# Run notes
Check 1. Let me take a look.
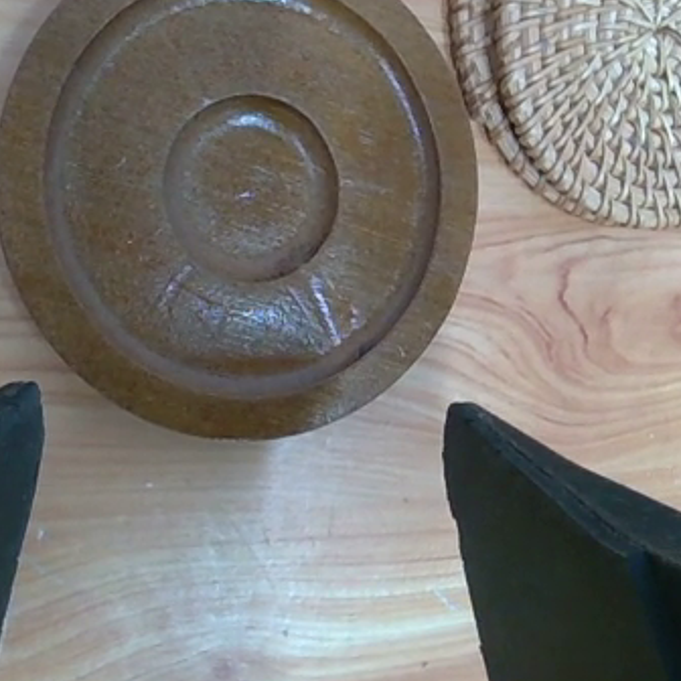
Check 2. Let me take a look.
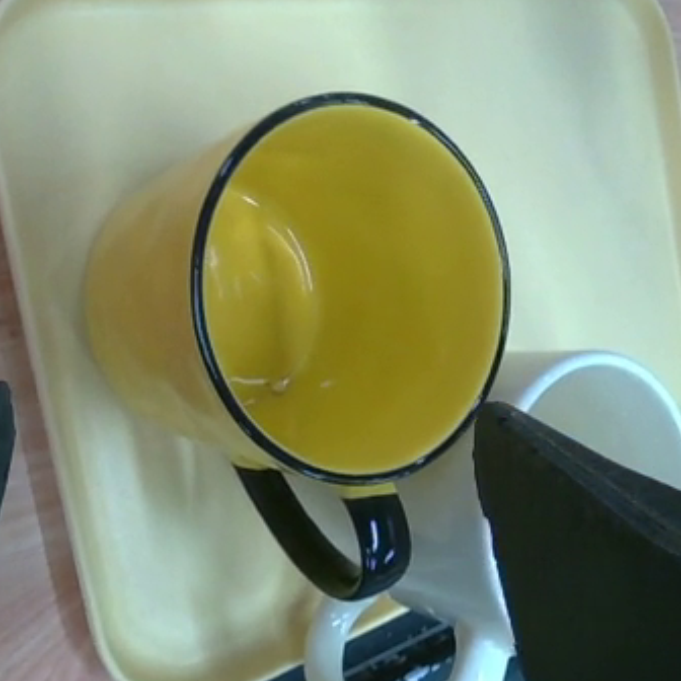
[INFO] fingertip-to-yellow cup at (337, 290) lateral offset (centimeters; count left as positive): -2.8
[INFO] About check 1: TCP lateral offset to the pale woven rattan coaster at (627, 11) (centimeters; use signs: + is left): -9.5
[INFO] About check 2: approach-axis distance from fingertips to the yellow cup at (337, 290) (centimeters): 8.2
